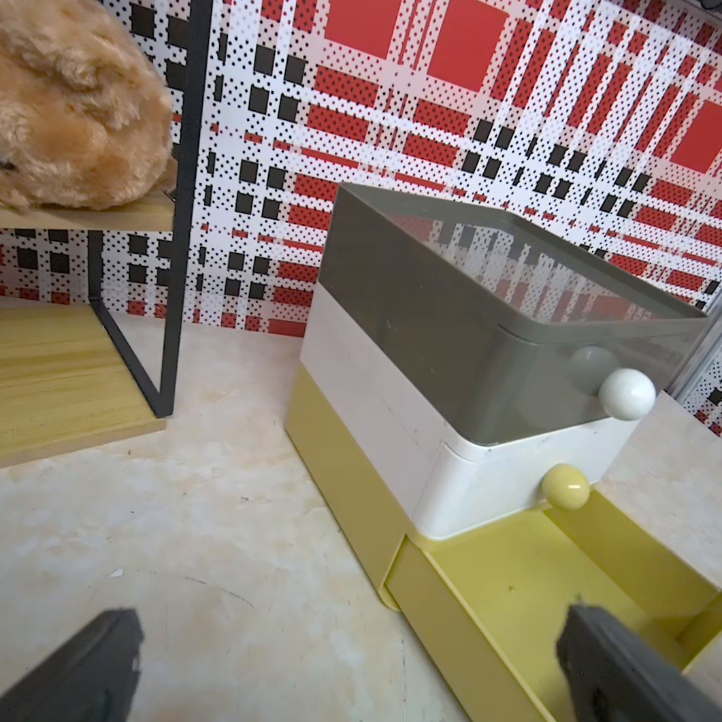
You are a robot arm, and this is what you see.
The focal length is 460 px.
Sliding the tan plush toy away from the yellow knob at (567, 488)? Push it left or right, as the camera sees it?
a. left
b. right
a. left
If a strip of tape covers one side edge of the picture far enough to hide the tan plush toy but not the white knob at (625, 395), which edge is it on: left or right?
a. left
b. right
a. left
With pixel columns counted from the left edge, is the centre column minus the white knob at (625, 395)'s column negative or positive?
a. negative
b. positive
a. negative
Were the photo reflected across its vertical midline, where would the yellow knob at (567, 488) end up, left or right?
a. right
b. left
b. left
